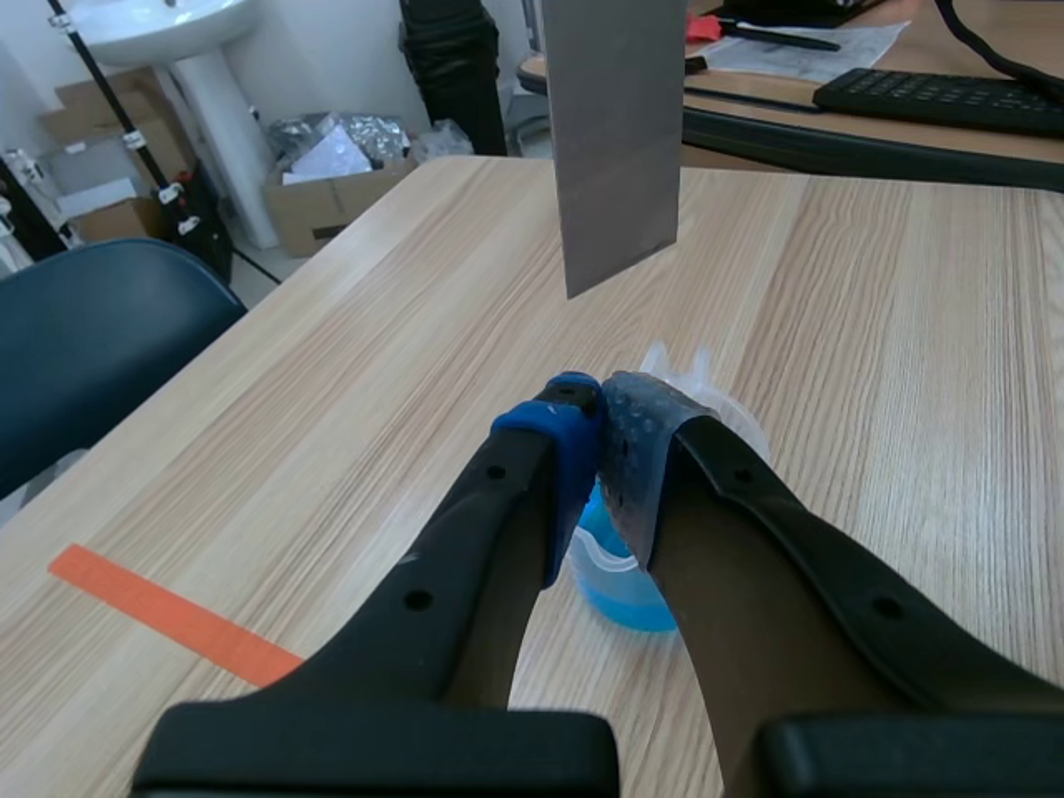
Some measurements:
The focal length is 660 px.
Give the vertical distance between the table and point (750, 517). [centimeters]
About 21.1 cm.
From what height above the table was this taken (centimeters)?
About 28.3 cm.
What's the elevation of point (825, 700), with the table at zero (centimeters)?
About 20.9 cm.
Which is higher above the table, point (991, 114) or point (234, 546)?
Point (991, 114).
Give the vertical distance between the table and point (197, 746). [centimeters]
About 23.8 cm.
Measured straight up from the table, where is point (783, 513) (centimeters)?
About 21.2 cm.
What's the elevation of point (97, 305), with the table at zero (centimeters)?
About 3.6 cm.
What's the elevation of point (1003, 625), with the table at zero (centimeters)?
About 0.0 cm.
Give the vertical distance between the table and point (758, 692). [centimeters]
About 19.6 cm.
